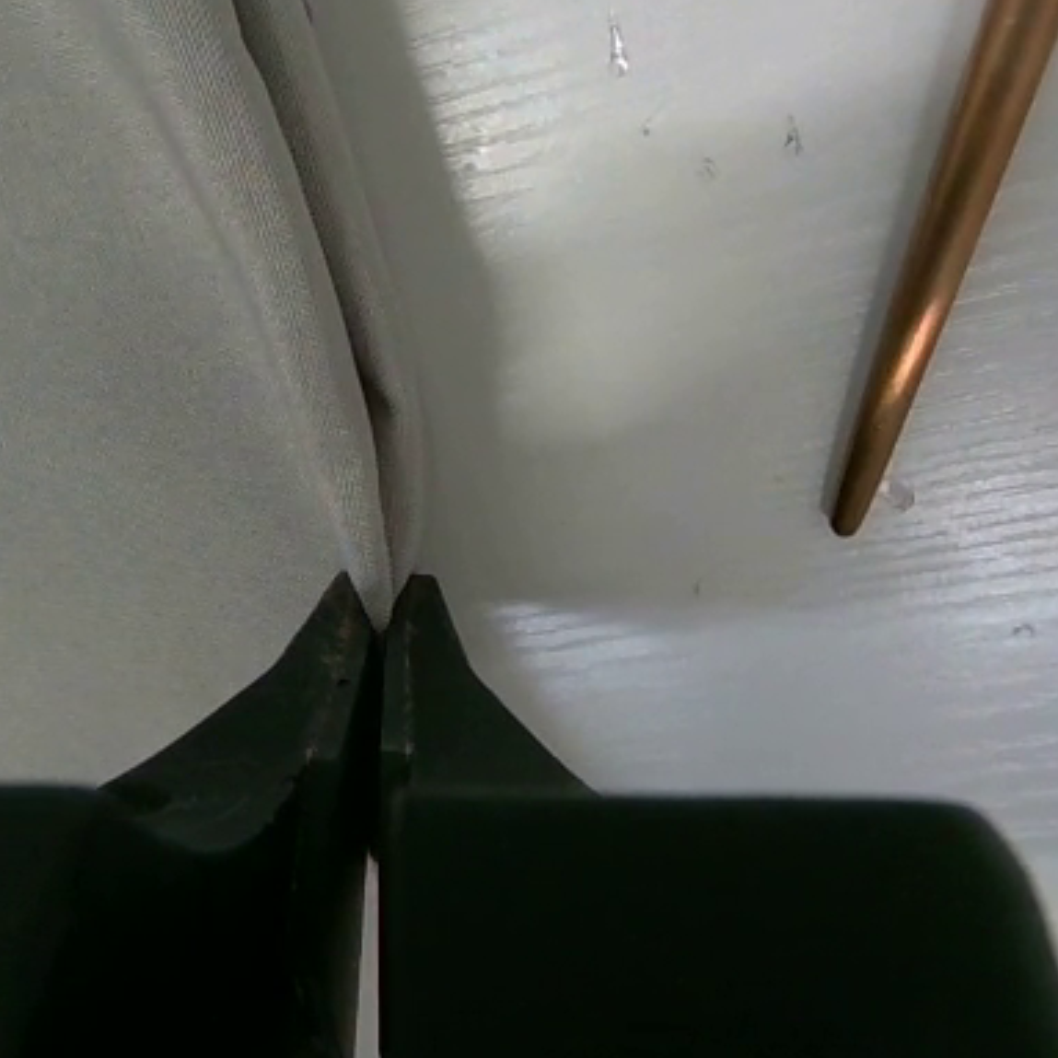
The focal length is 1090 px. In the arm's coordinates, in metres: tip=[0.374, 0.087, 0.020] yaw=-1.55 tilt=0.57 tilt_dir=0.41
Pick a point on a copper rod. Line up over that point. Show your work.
Copper rod: pixel (973, 167)
Spot straight below the gripper: (394, 591)
Error right in the image: about 0.066 m
Error up in the image: about 0.059 m
Image right, in the arm's axes = (cos(yaw), sin(yaw)) = (cos(-1.55), sin(-1.55)) = (0.021, -1.000)
Image up, in the arm's axes = (-sin(yaw), cos(yaw)) = (1.000, 0.021)
Move = error right * image right + error up * image up = 0.066 * (0.021, -1.000) + 0.059 * (1.000, 0.021) = (0.060, -0.065) m
Target = tip + move = (0.374, 0.087) + (0.060, -0.065) = (0.434, 0.022) m
Length of the move = sqrt(0.060^2 + (-0.065)^2) = 0.088 m
Lined up to begin with (within 0.02 m)? 0.088 >= 0.02, so no
